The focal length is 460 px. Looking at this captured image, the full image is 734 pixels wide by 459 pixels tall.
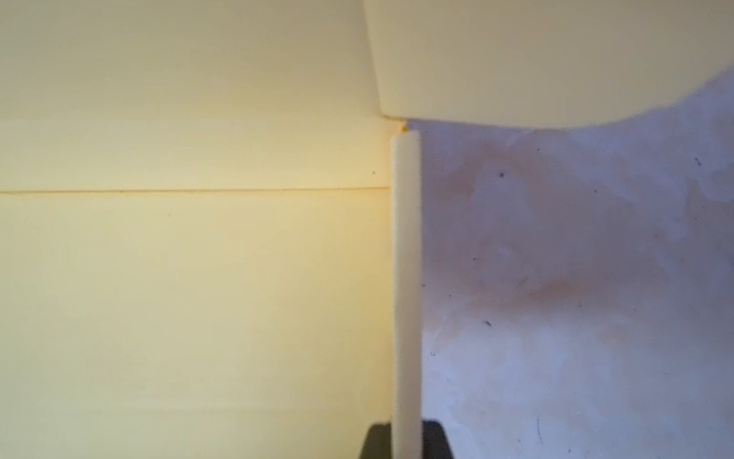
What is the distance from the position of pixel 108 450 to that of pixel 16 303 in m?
0.054

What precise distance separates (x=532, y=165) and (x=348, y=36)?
150mm

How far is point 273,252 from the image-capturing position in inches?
5.76

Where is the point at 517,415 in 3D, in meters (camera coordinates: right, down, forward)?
(0.059, 0.067, 0.182)

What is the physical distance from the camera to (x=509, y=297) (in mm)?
190

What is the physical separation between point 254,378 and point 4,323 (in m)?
0.082

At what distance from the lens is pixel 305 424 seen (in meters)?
0.132

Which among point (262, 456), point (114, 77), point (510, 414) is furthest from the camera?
point (510, 414)

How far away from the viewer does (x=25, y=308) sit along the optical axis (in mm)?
152

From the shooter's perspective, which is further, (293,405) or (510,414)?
(510,414)

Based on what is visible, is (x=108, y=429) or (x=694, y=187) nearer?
(x=108, y=429)

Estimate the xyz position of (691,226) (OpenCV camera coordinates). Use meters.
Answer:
(0.120, -0.001, 0.164)

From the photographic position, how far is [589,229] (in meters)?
0.179

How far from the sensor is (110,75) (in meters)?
0.077

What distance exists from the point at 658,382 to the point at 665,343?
0.013 m

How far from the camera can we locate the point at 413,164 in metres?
0.087

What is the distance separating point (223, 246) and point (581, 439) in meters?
0.143

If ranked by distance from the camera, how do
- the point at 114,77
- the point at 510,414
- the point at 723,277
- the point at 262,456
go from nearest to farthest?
1. the point at 114,77
2. the point at 262,456
3. the point at 723,277
4. the point at 510,414

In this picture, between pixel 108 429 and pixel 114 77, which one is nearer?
pixel 114 77

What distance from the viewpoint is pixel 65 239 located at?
154 mm

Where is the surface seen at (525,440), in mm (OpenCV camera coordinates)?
(61, 75, 180)

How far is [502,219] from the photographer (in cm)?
19.5

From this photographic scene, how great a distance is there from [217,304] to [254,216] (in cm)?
2.7
